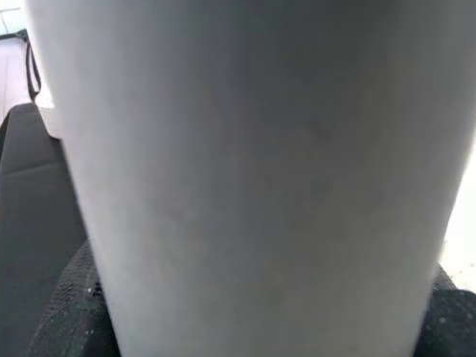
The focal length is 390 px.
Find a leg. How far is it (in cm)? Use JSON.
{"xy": [252, 135], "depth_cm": 4.5}
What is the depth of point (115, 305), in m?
0.062
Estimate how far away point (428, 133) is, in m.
0.046
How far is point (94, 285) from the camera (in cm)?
6.5
